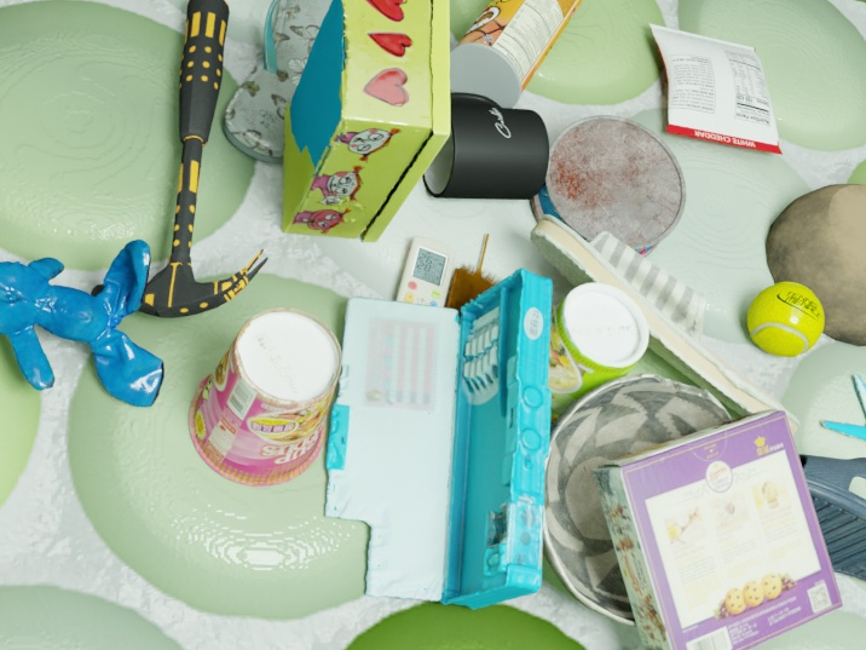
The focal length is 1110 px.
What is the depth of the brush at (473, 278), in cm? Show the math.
Edge pixels: (486, 233), (462, 313)
Physical size across the line of sight ~ 6.8 cm
Size in the image = sqrt((486 - 462)**2 + (313 - 233)**2) = 84 px
Distance from the camera = focal length * physical size / size in the image = 1110 * 6.8 / 84 = 89.9 cm
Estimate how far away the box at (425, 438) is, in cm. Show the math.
Edge pixels: (500, 280), (495, 604)
Physical size across the line of sight ~ 23.1 cm
Size in the image = sqrt((500 - 495)**2 + (604 - 280)**2) = 324 px
Distance from the camera = focal length * physical size / size in the image = 1110 * 23.1 / 324 = 79.1 cm
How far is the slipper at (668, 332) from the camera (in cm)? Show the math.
Edge pixels: (541, 217), (795, 432)
Physical size across the line of sight ~ 27.1 cm
Size in the image = sqrt((795 - 541)**2 + (432 - 217)**2) = 333 px
Distance from the camera = focal length * physical size / size in the image = 1110 * 27.1 / 333 = 90.3 cm
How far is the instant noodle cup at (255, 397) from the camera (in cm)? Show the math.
Edge pixels: (265, 311), (264, 486)
Physical size across the line of sight ~ 11.8 cm
Size in the image = sqrt((265 - 264)**2 + (486 - 311)**2) = 175 px
Distance from the camera = focal length * physical size / size in the image = 1110 * 11.8 / 175 = 74.8 cm
